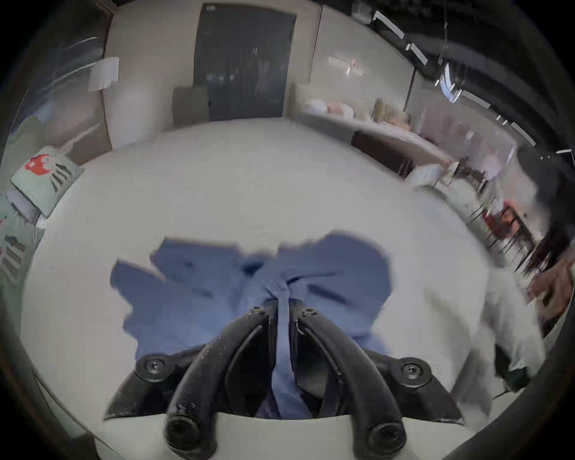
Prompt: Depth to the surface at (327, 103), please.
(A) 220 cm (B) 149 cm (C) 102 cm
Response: A

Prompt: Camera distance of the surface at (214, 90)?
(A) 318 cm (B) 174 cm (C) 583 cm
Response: B

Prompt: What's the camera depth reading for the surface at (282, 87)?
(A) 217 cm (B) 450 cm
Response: A

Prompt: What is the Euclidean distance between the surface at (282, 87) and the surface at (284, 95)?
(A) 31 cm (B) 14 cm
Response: B

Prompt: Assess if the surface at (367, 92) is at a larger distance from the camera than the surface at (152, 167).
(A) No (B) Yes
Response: B

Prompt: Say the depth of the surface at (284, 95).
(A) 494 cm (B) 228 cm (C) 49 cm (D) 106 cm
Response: B

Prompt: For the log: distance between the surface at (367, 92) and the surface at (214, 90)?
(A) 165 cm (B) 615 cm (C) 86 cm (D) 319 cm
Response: D

